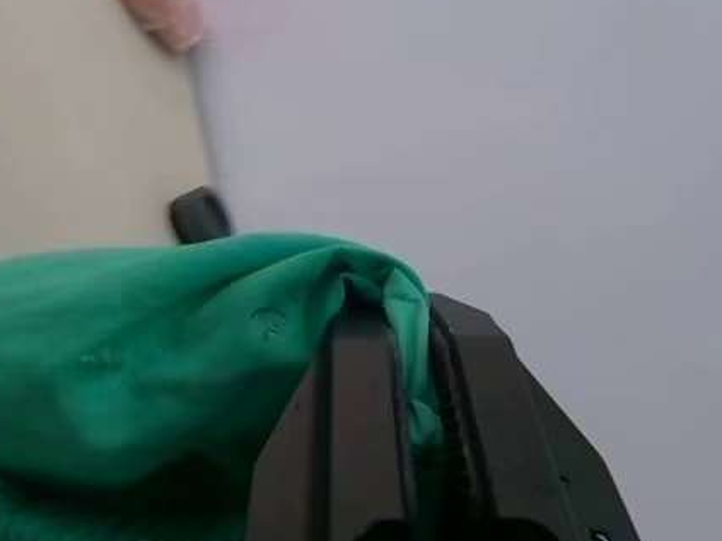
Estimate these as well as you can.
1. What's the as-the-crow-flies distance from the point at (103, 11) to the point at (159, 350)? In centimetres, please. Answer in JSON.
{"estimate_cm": 71.7}
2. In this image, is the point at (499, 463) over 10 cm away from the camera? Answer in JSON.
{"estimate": false}
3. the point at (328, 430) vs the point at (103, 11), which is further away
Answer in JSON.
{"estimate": "point at (103, 11)"}
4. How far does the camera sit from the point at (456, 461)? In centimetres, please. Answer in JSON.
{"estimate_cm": 7.0}
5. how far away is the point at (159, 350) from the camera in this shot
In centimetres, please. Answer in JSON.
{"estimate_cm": 9.5}
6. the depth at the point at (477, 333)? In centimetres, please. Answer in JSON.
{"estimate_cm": 8.4}
